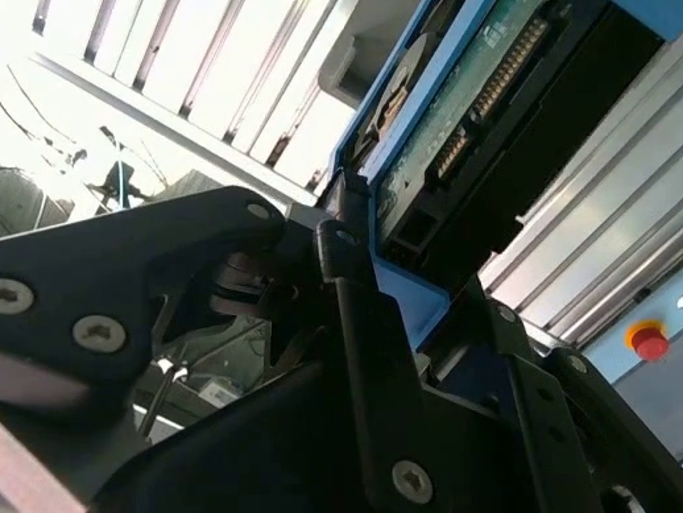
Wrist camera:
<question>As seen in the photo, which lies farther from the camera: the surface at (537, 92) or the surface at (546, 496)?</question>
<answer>surface at (537, 92)</answer>
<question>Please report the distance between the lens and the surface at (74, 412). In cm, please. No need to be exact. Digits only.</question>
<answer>6</answer>
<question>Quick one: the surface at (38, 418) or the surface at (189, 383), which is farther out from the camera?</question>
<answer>surface at (189, 383)</answer>
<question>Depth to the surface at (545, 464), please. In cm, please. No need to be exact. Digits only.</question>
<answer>8</answer>
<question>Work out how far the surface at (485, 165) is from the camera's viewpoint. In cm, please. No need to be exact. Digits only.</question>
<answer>12</answer>
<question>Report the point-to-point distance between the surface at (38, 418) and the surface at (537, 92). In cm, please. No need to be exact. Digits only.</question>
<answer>10</answer>
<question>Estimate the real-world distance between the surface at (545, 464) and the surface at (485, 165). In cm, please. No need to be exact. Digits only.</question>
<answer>7</answer>
